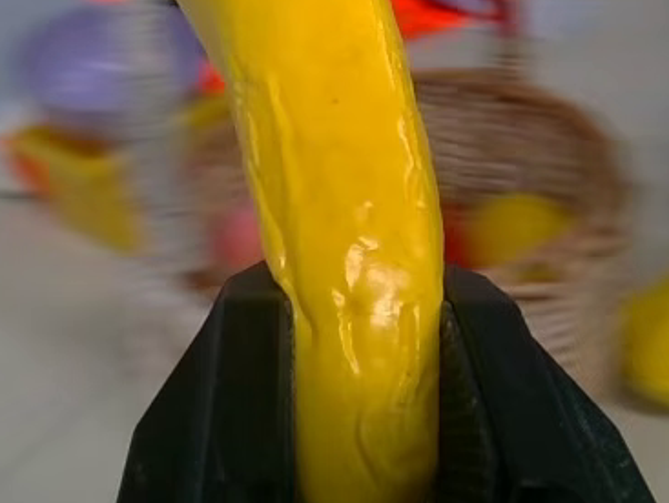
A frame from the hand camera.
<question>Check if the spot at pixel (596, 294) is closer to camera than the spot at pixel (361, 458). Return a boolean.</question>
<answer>false</answer>
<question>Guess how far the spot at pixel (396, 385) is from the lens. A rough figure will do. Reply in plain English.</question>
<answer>The estimated depth of the spot at pixel (396, 385) from the camera is 7 cm.</answer>
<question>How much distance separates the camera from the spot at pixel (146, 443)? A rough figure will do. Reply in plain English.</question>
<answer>The range from the camera to the spot at pixel (146, 443) is 6 cm.</answer>
